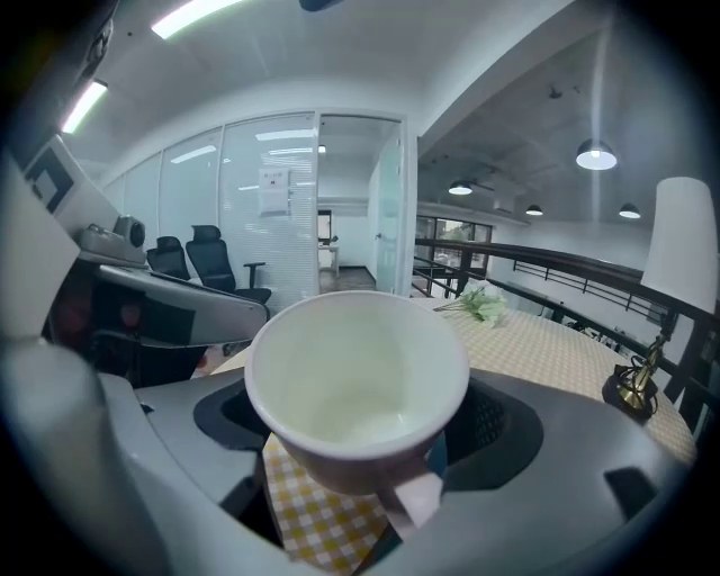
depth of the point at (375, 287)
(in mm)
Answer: Its depth is about 3173 mm.
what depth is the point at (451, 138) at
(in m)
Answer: 2.483 m from the camera.
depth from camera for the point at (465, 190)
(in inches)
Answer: Depth: 115.8 in.
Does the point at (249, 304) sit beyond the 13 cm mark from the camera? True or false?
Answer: False.
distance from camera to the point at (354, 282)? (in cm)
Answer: That's 342.4 cm.
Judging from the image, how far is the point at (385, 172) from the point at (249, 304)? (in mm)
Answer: Best guess: 2459 mm.
